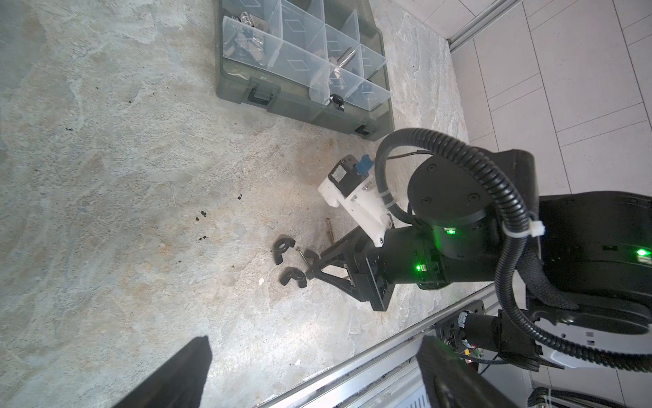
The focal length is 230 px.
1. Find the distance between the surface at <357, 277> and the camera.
From the viewpoint of this photo, the surface at <357, 277> is 9.9 in away.
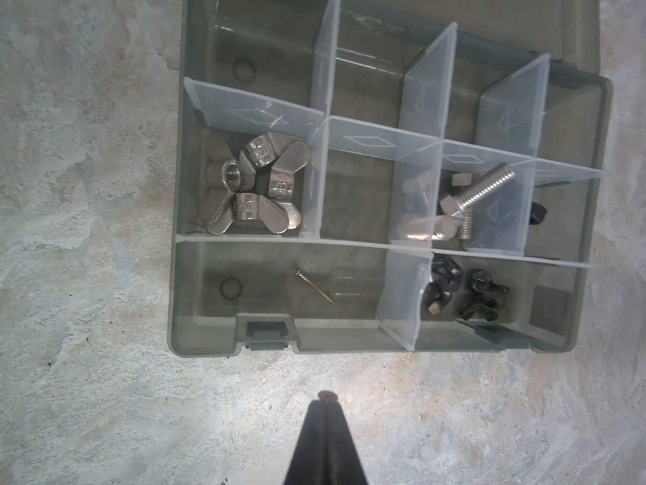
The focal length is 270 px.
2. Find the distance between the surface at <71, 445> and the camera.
From the viewpoint of this photo, the surface at <71, 445> is 6.8 in away.
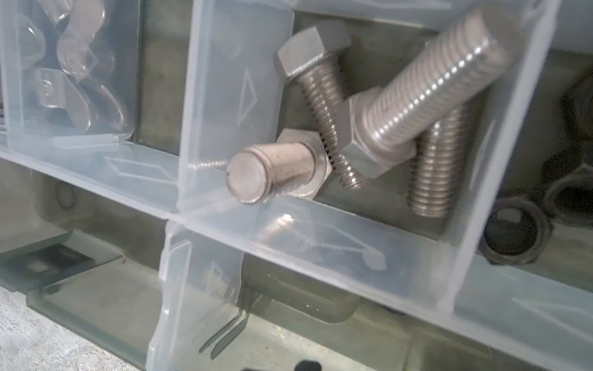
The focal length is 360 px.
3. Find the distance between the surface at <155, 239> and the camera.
From the viewpoint of this photo, the surface at <155, 239> is 7.2 in away.
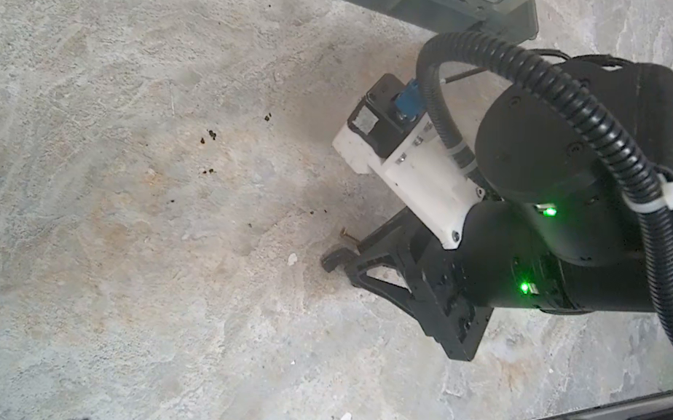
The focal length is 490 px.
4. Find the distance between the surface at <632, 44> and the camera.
From the viewpoint of this photo, the surface at <632, 44> is 26.3 in away.
